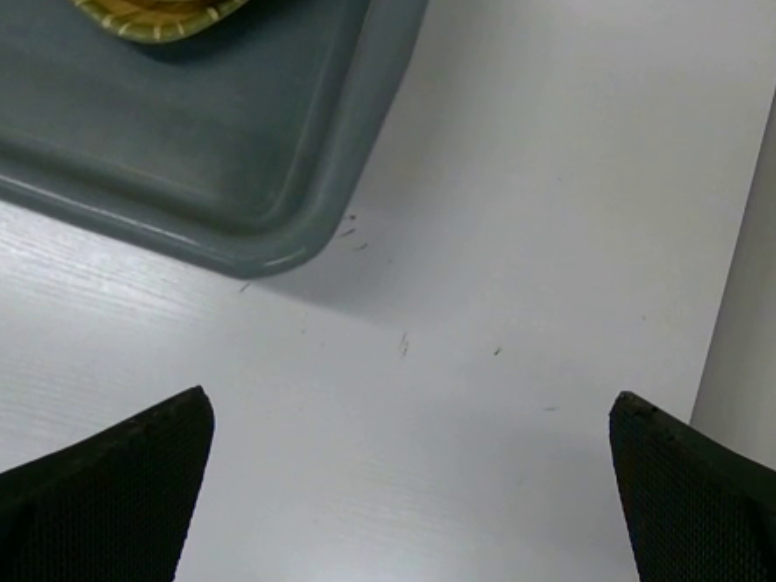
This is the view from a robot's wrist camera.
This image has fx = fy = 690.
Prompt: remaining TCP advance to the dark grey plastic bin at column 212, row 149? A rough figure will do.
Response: Roughly 0.30 m

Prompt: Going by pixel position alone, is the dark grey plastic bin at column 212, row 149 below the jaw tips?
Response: No

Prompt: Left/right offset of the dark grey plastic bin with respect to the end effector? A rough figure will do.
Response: 0.15 m left

